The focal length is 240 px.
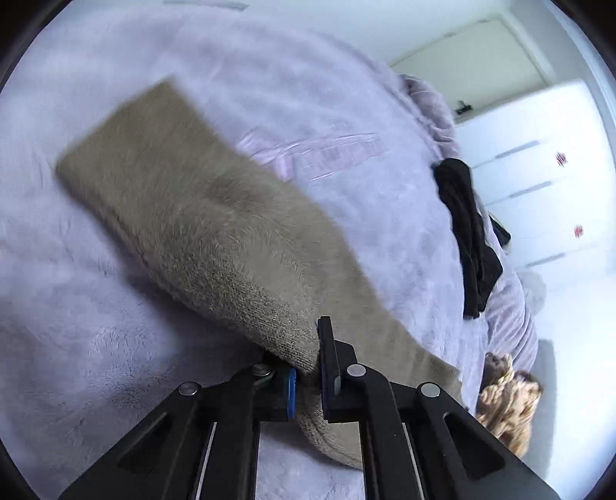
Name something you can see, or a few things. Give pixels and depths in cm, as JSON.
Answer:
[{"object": "black garment", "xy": [468, 235], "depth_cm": 51.0}]

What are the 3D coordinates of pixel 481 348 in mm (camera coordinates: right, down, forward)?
(591, 299, 610)

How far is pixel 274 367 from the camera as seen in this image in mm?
77

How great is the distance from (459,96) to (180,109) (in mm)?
2550

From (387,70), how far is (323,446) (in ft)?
2.777

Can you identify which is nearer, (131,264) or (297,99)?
(131,264)

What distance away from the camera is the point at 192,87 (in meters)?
0.107

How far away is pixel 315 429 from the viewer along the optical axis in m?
0.100

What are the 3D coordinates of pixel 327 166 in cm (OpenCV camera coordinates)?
(1.4, -7.6, 17.8)

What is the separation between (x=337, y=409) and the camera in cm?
6.0

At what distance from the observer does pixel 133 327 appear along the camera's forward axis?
0.259ft

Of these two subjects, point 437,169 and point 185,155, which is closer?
point 185,155

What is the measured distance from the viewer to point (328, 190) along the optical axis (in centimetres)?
17.4

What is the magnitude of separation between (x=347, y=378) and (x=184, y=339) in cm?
7.4

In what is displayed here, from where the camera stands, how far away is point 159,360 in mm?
81

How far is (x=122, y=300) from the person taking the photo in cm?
7.8

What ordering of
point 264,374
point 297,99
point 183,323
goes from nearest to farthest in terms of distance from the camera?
1. point 264,374
2. point 183,323
3. point 297,99

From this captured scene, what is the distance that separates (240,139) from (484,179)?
2148mm
